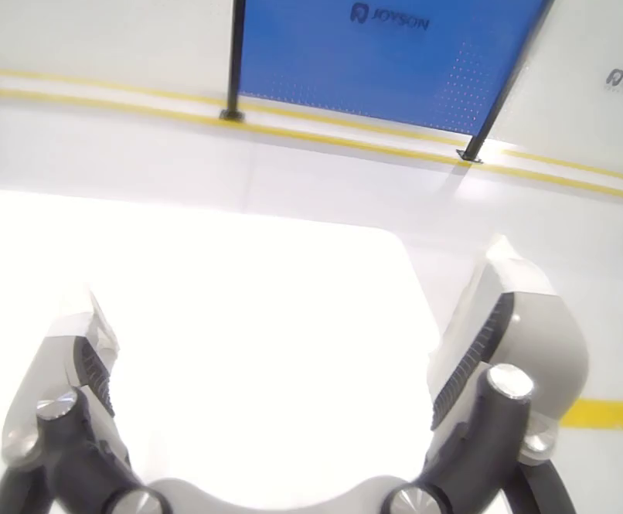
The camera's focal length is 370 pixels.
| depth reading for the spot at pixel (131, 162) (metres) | 1.6 |
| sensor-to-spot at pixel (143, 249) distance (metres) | 0.4 |
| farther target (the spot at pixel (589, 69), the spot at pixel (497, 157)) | spot at pixel (497, 157) |
